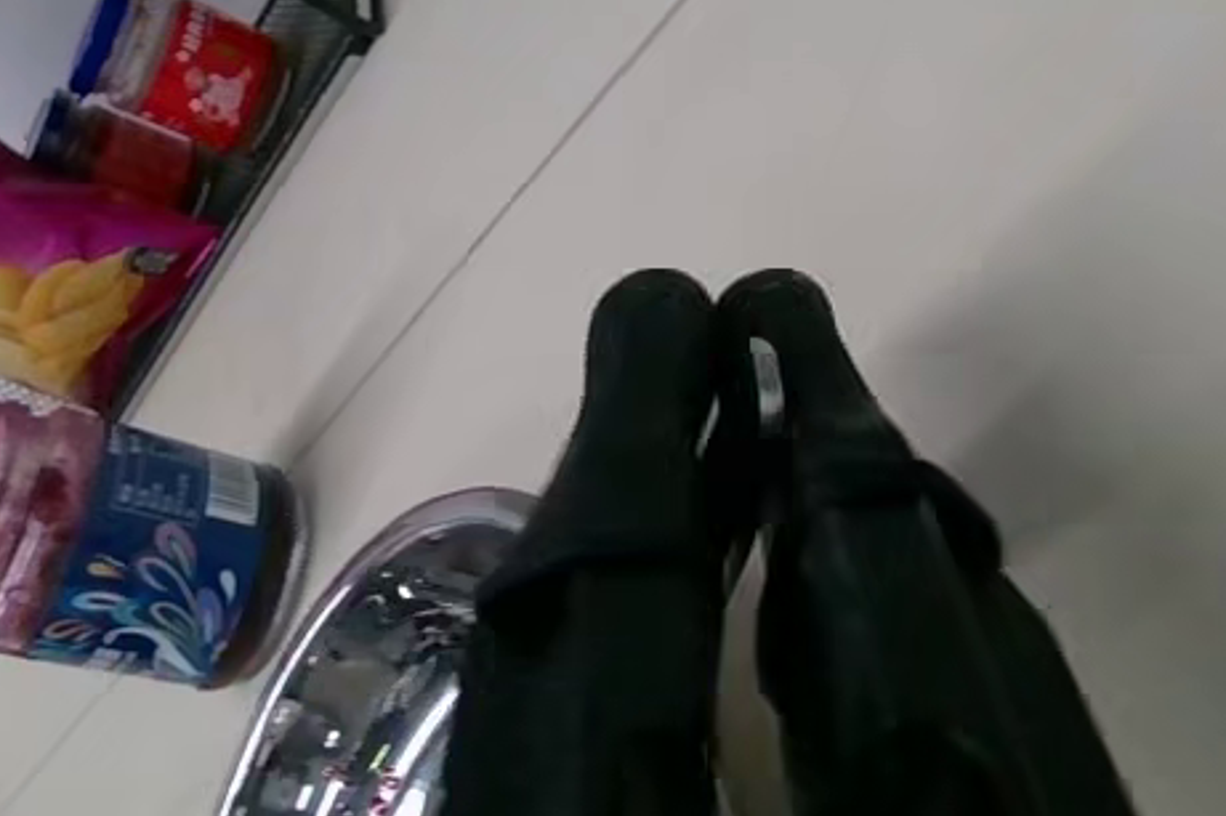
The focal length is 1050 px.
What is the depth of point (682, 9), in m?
0.22
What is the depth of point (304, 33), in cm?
49.6
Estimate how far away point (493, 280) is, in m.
0.24
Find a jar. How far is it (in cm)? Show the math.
Location: (75, 538)
Edge pixels: (68, 662), (139, 431)
Apparent span = √((139 − 68)² + (662 − 431)²) = 242 px
True span ≈ 5.7 cm
Depth = focal length × true span / apparent span = 1050 × 5.7 / 242 = 24.7 cm
